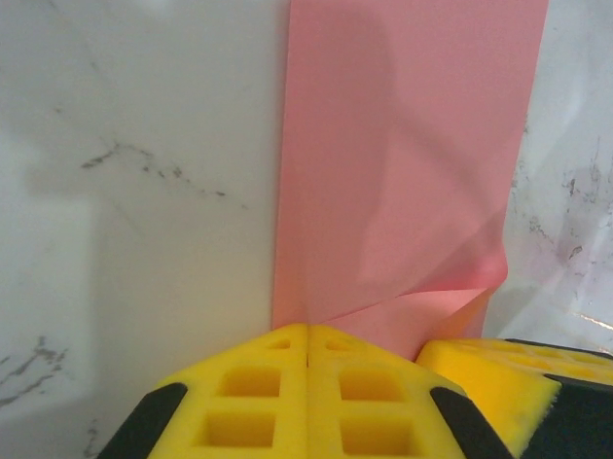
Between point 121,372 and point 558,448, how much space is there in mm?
101

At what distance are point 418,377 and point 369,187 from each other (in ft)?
0.150

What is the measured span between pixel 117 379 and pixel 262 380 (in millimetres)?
26

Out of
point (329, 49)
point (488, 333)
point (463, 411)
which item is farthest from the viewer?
point (488, 333)

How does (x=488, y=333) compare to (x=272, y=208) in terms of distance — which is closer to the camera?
(x=272, y=208)

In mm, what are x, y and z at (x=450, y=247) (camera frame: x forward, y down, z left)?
(123, 6, -46)

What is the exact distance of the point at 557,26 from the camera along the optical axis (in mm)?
128

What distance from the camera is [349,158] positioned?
0.088m

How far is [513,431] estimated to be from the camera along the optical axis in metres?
0.095

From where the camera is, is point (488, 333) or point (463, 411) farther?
point (488, 333)

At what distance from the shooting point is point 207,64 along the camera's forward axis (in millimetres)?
64

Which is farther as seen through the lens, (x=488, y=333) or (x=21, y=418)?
(x=488, y=333)

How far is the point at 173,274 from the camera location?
0.230ft

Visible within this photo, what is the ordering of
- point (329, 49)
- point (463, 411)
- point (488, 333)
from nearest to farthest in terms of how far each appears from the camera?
point (463, 411) → point (329, 49) → point (488, 333)

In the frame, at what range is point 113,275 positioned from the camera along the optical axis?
6.4cm

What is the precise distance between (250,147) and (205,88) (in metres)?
0.013

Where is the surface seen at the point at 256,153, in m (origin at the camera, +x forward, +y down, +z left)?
(0.074, -0.015, 0.010)

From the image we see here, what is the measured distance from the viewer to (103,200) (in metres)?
0.060

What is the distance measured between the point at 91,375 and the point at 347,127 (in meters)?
0.070

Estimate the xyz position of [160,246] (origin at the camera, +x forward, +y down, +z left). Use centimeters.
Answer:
(6.7, 0.3, 2.6)

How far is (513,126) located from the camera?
0.417ft

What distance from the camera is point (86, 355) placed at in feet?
0.212

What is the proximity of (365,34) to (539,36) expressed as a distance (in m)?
0.078
